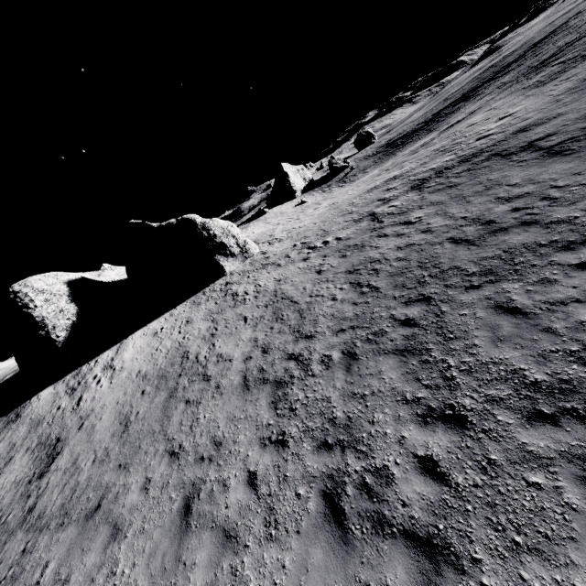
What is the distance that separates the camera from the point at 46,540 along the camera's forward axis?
358 inches

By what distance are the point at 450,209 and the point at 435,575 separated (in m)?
12.7

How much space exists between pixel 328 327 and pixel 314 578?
22.6 feet

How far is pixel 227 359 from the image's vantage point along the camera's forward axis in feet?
41.8

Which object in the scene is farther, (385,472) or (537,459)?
(385,472)

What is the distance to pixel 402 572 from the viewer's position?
13.9 feet

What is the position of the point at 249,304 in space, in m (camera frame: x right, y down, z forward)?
(-2.49, 0.66, 16.78)

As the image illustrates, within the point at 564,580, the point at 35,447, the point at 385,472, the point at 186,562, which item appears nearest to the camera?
the point at 564,580

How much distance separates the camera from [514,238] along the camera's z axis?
8.87 metres

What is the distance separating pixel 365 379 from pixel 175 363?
11006 mm

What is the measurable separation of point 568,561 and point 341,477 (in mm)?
3358

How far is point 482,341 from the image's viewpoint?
21.7 ft

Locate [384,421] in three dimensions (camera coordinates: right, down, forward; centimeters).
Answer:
(198, 280, 638)

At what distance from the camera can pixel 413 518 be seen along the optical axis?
4688 millimetres

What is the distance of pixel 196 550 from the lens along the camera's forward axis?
630 centimetres

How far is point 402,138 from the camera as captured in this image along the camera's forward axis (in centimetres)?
5400

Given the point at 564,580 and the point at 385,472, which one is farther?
the point at 385,472

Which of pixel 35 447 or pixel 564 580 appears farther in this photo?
pixel 35 447

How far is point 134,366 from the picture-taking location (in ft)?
56.7

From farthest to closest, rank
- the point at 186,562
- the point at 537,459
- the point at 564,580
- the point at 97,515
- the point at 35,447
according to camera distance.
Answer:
the point at 35,447, the point at 97,515, the point at 186,562, the point at 537,459, the point at 564,580

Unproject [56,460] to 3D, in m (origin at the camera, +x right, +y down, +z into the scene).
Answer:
(-10.38, 7.33, 12.85)

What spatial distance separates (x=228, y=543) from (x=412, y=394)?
497 cm

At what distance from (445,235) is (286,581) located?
11253 mm
